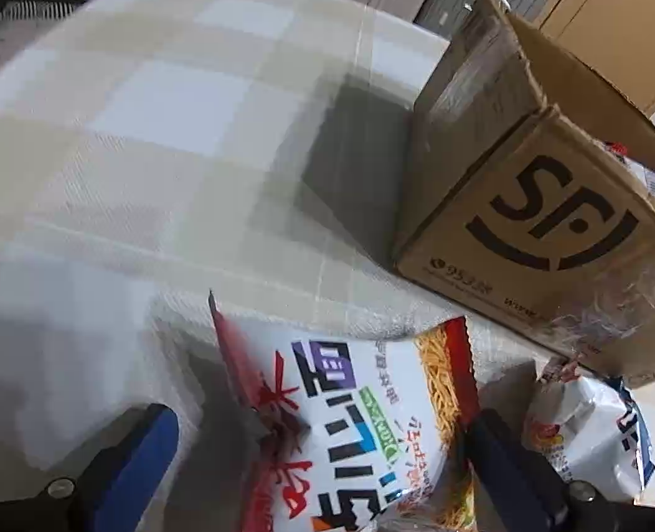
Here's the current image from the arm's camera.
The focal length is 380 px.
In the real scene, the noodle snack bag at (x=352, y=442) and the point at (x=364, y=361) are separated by 27mm, point to point.
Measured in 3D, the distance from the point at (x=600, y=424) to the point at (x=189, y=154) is 235mm.
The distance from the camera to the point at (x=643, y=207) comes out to 110mm.
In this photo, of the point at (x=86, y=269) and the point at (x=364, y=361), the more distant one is the point at (x=86, y=269).
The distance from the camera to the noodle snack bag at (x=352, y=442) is 96mm.
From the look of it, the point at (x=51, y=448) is 104mm from the camera.
